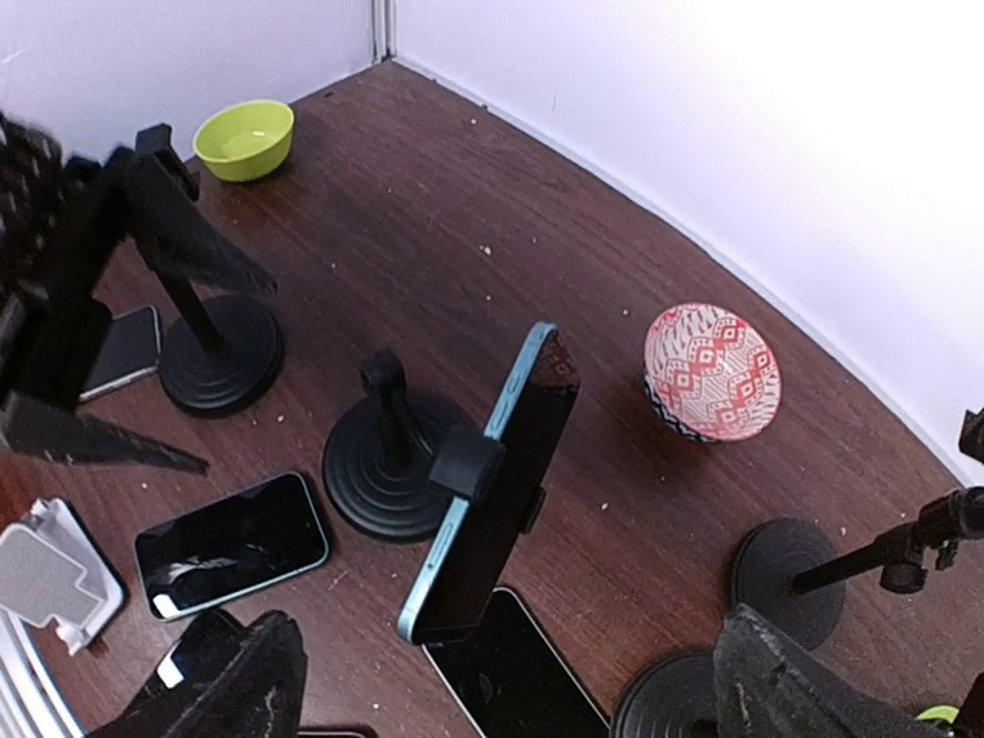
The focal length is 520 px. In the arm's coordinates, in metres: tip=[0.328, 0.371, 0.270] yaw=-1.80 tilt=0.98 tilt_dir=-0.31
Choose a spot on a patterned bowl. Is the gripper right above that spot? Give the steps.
Patterned bowl: pixel (712, 369)
Where the gripper would land: (465, 653)
Gap right in the image ≈ 0.205 m
Gap up in the image ≈ 0.214 m
Image right, in the arm's axes = (cos(yaw), sin(yaw)) = (cos(-1.80), sin(-1.80)) = (-0.227, -0.974)
Image up, in the arm's axes = (-sin(yaw), cos(yaw)) = (0.974, -0.227)
Move = gap right · image right + gap up · image up = 0.205 · (-0.227, -0.974) + 0.214 · (0.974, -0.227) = (0.162, -0.248) m
Goal = tip + move = (0.328, 0.371) + (0.162, -0.248) = (0.490, 0.123) m
Distance to move = √(0.162² + (-0.248)²) = 0.296 m
Lined up (within 0.02 m)? 0.296 ≥ 0.02, so no
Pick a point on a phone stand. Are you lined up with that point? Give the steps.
Phone stand: pixel (360, 488)
Where the gripper would land: (465, 653)
Gap right in the image ≈ -0.073 m
Gap up in the image ≈ 0.107 m
Image right, in the arm's axes = (cos(yaw), sin(yaw)) = (cos(-1.80), sin(-1.80)) = (-0.227, -0.974)
Image up, in the arm's axes = (-sin(yaw), cos(yaw)) = (0.974, -0.227)
Move = gap right · image right + gap up · image up = -0.073 · (-0.227, -0.974) + 0.107 · (0.974, -0.227) = (0.121, 0.047) m
Goal = tip + move = (0.328, 0.371) + (0.121, 0.047) = (0.449, 0.418) m
Distance to move = √(0.121² + 0.047²) = 0.130 m
Lined up (within 0.02 m)? 0.130 ≥ 0.02, so no
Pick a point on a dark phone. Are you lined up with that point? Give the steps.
Dark phone: pixel (131, 346)
Where the gripper would land: (465, 653)
Gap right in the image ≈ -0.302 m
Gap up in the image ≈ 0.216 m
Image right, in the arm's axes = (cos(yaw), sin(yaw)) = (cos(-1.80), sin(-1.80)) = (-0.227, -0.974)
Image up, in the arm's axes = (-sin(yaw), cos(yaw)) = (0.974, -0.227)
Move = gap right · image right + gap up · image up = -0.302 · (-0.227, -0.974) + 0.216 · (0.974, -0.227) = (0.279, 0.245) m
Goal = tip + move = (0.328, 0.371) + (0.279, 0.245) = (0.607, 0.616) m
Distance to move = √(0.279² + 0.245²) = 0.371 m
Lined up (within 0.02 m)? 0.371 ≥ 0.02, so no
